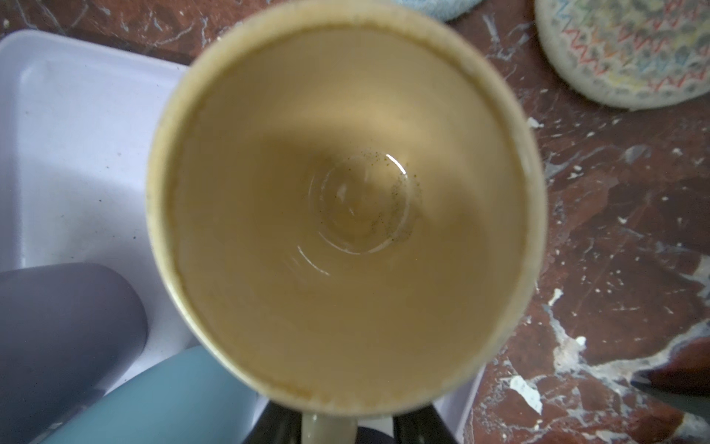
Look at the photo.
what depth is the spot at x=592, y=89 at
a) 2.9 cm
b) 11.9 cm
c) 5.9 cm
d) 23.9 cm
b) 11.9 cm
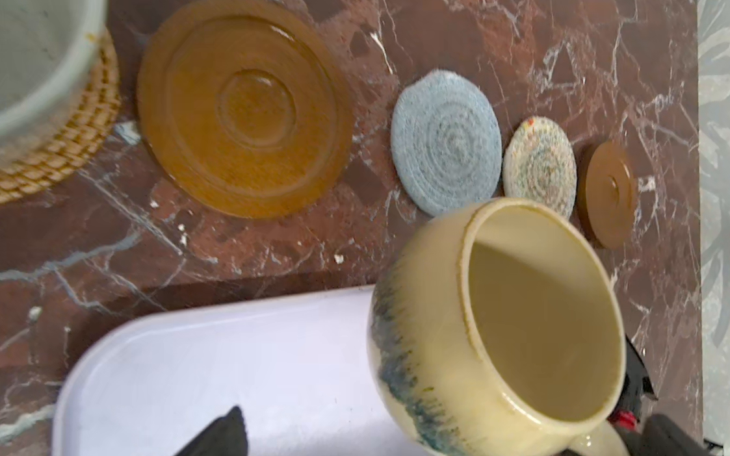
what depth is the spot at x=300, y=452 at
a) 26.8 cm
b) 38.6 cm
a) 26.8 cm
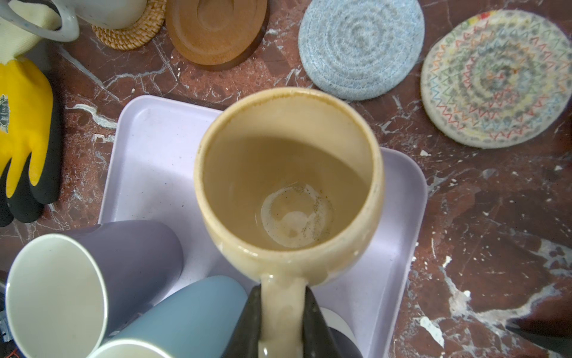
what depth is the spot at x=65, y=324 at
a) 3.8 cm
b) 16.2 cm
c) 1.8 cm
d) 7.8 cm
b) 16.2 cm
